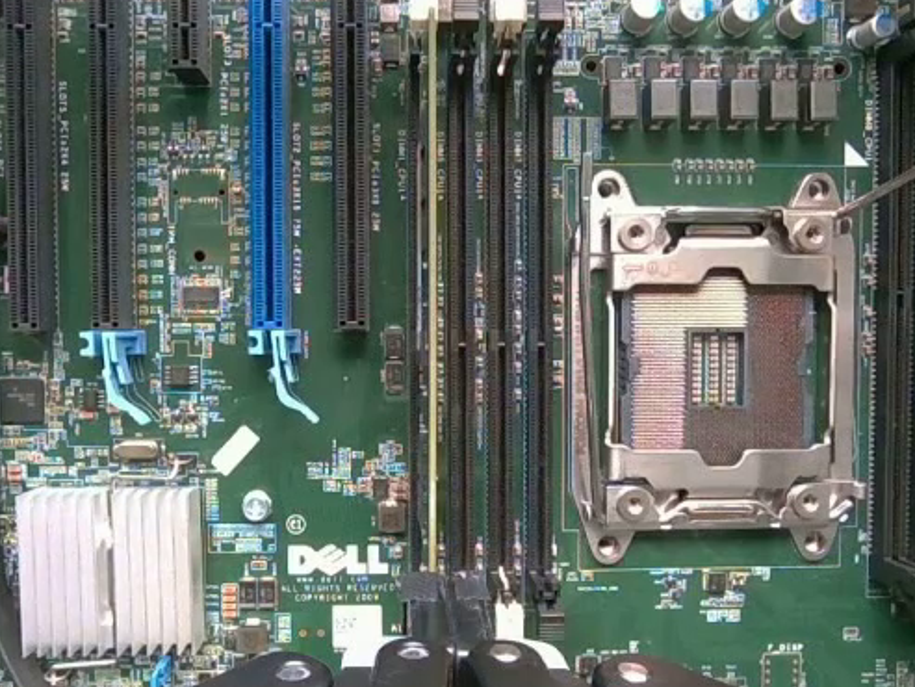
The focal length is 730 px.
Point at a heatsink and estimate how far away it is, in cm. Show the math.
Position in the image: (110, 557)
Edges: (20, 574), (203, 567)
Size in pixels = sqrt((203 - 20)^2 + (574 - 567)^2) = 183 px
Actual size: about 4.6 cm
Distance = focal length * actual size / size in pixels = 730 * 4.6 / 183 = 18.3 cm
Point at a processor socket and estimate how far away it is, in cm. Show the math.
Position in the image: (721, 427)
Edges: (712, 206), (717, 528)
Size in pixels = sqrt((717 - 712)^2 + (528 - 206)^2) = 322 px
Actual size: about 8.5 cm
Distance = focal length * actual size / size in pixels = 730 * 8.5 / 322 = 19.3 cm
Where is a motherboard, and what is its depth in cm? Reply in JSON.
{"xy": [535, 335], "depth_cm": 19.3}
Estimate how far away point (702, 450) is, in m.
0.194
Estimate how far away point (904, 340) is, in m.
0.195
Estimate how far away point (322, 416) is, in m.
0.196
